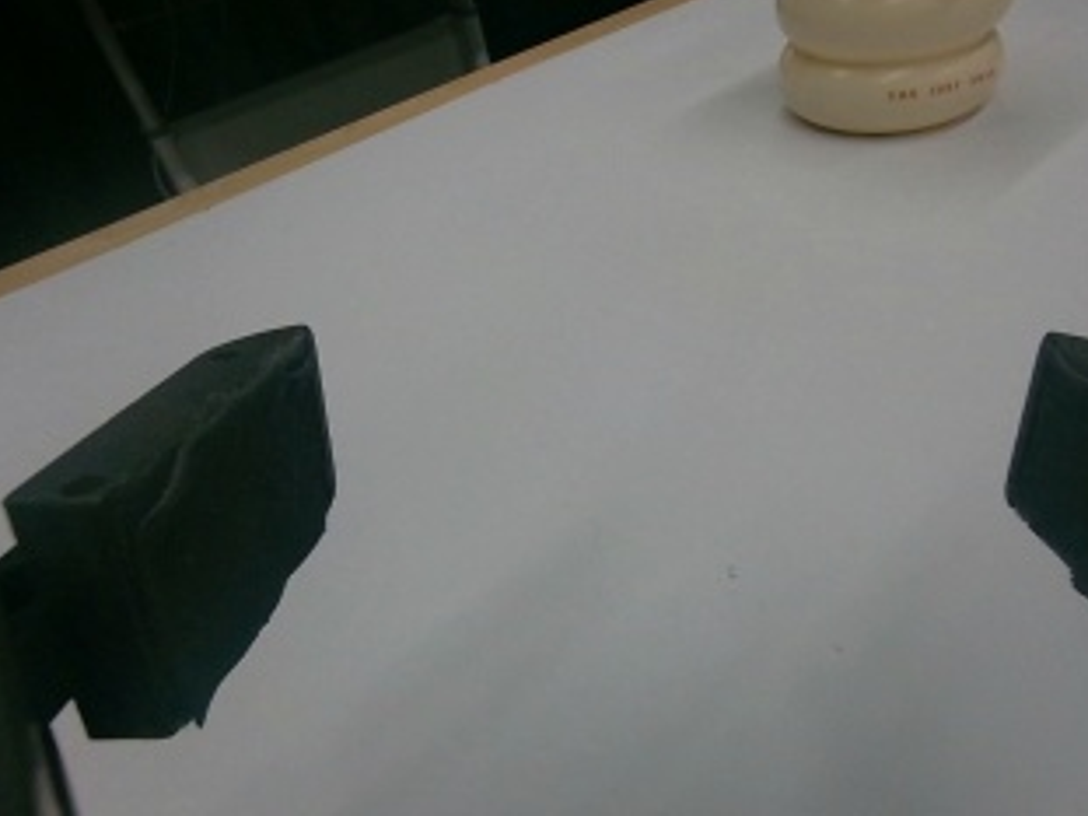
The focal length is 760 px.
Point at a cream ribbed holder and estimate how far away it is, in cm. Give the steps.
Location: (890, 61)
Endpoints: (785, 54), (1002, 54)
Apparent size = 1002 - 785 = 217 px
True size ~ 9.6 cm
Depth = focal length * true size / apparent size = 760 * 9.6 / 217 = 33.6 cm
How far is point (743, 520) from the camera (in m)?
0.196
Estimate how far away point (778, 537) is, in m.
0.190
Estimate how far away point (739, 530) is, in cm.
19.3
